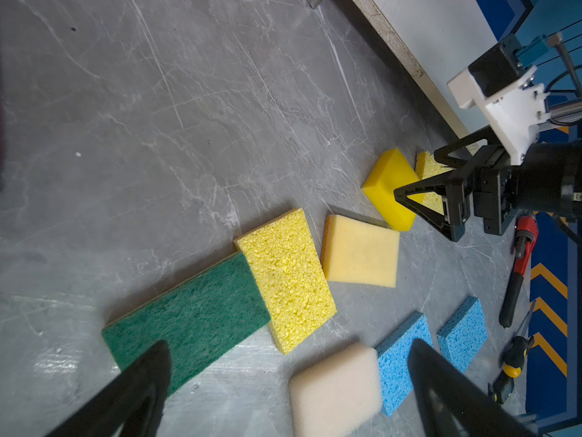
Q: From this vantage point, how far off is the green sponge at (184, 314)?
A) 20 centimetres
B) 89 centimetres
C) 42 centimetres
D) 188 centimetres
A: A
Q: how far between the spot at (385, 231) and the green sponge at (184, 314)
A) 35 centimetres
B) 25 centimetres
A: B
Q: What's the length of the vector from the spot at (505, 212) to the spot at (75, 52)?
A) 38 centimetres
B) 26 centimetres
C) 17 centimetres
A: A
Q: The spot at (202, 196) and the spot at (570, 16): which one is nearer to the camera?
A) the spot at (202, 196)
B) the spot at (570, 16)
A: A
